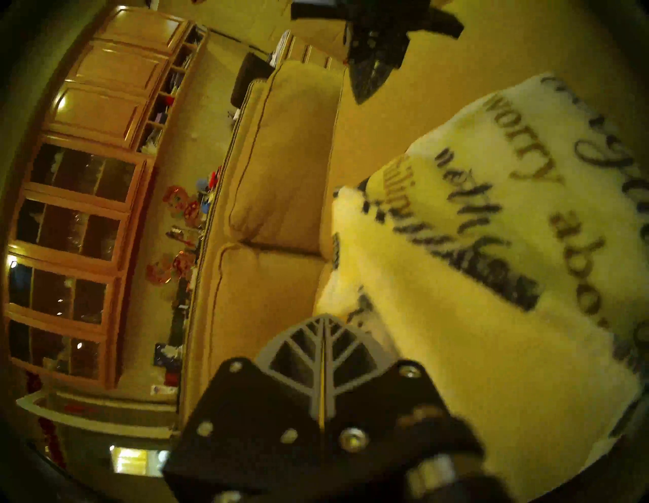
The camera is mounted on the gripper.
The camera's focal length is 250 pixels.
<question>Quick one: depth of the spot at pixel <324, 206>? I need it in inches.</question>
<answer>25.0 in.</answer>
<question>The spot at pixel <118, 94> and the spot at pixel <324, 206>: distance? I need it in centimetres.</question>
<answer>203.7 cm.</answer>
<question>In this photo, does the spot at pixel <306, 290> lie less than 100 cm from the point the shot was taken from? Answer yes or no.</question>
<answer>Yes.</answer>
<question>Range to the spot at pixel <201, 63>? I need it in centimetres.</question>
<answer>202.2 cm.</answer>
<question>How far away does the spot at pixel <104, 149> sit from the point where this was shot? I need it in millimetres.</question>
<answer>1445 mm.</answer>
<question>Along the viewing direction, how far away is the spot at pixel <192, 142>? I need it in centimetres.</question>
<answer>201.6 cm.</answer>
